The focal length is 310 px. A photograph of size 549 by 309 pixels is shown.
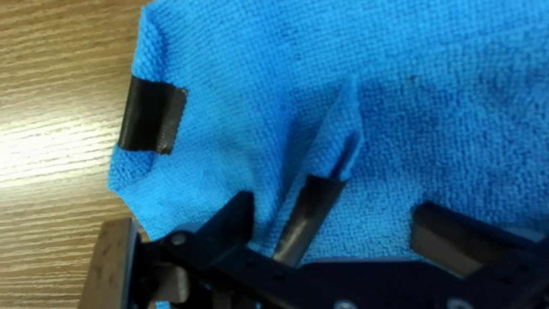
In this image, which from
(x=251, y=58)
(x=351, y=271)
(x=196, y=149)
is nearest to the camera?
(x=351, y=271)

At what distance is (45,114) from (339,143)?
0.501ft

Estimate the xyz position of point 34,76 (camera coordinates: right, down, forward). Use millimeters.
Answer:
(-122, -40, 160)

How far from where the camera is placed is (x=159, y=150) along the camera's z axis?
159mm

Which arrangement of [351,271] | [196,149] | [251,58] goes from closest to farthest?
[351,271]
[251,58]
[196,149]

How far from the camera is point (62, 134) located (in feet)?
0.56

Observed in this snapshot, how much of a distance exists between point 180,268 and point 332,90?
9.2cm

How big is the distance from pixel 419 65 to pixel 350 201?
6.6 centimetres

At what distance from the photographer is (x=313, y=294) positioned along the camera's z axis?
74mm

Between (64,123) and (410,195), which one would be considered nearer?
(410,195)

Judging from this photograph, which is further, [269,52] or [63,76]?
[63,76]

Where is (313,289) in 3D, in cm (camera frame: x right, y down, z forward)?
(0.9, 3.2, 7.5)

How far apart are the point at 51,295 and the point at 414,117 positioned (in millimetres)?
255

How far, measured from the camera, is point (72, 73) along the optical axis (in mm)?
156

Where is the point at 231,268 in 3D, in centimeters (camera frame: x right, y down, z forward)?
(-1.2, 3.3, 9.1)

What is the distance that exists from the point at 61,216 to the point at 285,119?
152mm

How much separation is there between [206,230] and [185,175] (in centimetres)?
5.0

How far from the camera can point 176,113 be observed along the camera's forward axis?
0.15 meters

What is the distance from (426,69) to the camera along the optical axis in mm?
126

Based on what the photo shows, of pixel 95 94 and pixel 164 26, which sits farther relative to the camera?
pixel 95 94

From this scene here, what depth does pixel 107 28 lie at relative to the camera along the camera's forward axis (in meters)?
0.15

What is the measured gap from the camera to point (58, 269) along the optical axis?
0.21 meters

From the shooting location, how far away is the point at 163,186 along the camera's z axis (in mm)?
160
